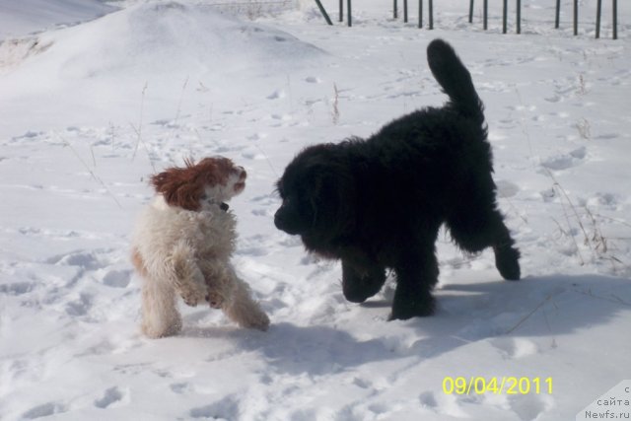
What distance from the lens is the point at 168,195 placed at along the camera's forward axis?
3.64 meters

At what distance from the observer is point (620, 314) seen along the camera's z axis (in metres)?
3.68

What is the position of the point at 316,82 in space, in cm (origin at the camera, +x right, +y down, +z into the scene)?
(2, -162, 939)

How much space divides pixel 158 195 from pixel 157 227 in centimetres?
24

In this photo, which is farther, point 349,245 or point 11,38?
point 11,38

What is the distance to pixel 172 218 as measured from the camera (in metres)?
3.59

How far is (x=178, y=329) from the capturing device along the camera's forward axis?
391 cm

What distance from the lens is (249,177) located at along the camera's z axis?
6.35m

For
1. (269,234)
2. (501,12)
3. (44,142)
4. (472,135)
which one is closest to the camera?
(472,135)

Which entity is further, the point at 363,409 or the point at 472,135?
the point at 472,135

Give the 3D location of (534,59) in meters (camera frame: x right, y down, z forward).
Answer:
(3.15, -2.17, 10.71)

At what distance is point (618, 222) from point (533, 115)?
2875 millimetres

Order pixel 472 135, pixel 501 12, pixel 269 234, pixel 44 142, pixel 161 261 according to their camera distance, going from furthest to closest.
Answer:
pixel 501 12
pixel 44 142
pixel 269 234
pixel 472 135
pixel 161 261

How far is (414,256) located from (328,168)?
0.67m

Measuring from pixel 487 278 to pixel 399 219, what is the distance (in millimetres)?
1003

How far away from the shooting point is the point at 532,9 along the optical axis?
17.7 m

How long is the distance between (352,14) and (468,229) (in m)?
13.4

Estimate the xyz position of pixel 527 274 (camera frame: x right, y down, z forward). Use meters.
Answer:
(1.28, 0.38, 4.47)

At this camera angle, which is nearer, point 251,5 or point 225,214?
point 225,214

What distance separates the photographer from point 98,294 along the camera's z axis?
430cm

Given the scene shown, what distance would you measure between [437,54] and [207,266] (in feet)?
6.13

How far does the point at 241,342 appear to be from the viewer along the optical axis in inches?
147

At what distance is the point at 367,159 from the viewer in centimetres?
384
